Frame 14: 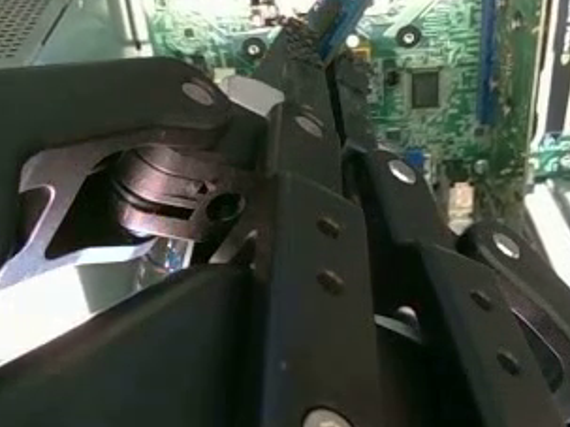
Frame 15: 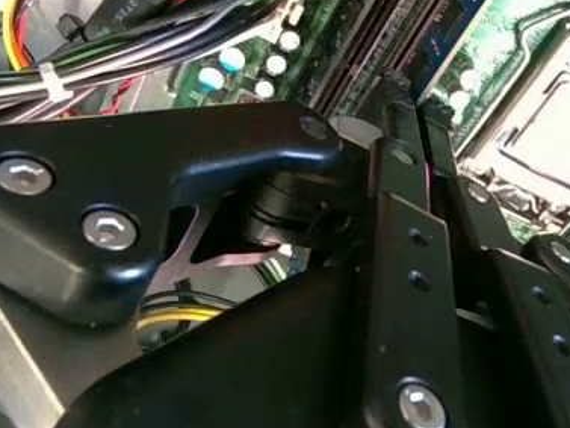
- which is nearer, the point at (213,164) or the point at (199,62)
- The point at (213,164)
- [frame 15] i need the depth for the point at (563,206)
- 8.0 in
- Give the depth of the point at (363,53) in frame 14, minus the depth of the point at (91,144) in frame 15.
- 10.5 in
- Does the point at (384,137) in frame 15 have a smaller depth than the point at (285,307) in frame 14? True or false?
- False
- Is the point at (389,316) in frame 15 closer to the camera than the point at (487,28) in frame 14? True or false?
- True
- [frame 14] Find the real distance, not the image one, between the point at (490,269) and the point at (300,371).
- 1.7 in
